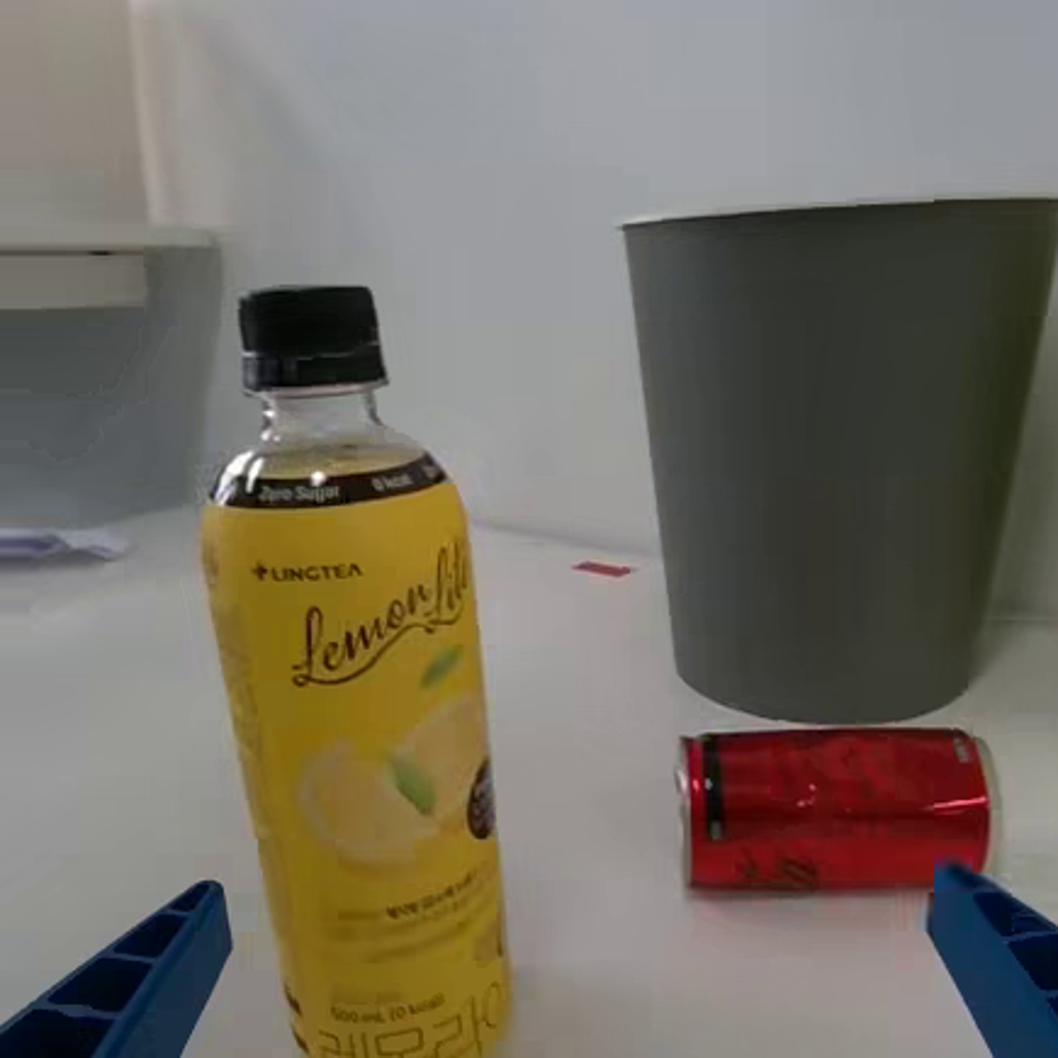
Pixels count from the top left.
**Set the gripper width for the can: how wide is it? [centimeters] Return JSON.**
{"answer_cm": 5.6}

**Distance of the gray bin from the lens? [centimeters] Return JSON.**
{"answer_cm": 39.9}

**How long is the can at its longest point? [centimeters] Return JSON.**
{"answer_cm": 9.9}

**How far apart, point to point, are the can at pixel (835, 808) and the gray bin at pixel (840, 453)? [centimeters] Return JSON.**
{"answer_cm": 16.0}

